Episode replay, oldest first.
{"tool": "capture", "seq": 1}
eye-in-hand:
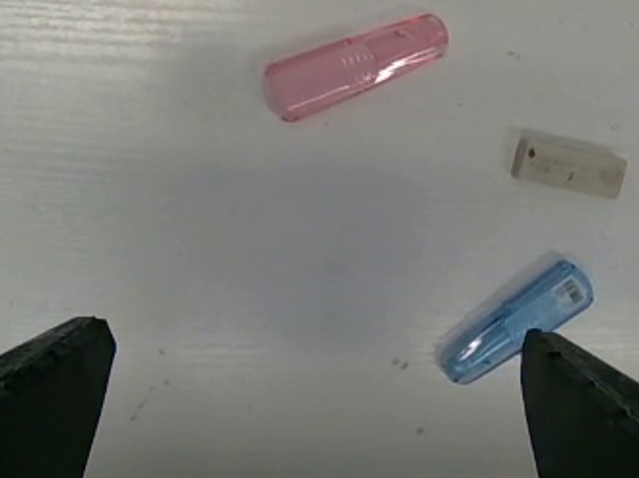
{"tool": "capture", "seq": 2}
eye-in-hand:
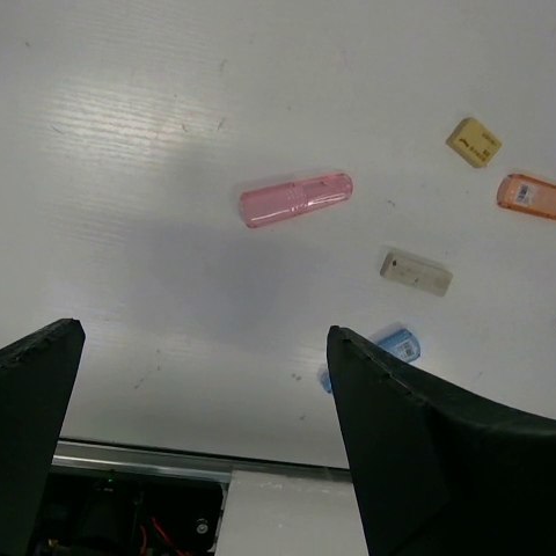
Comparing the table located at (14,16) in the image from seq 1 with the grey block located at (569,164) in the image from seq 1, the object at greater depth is the grey block.
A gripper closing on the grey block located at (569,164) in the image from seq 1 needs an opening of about 0.023 meters.
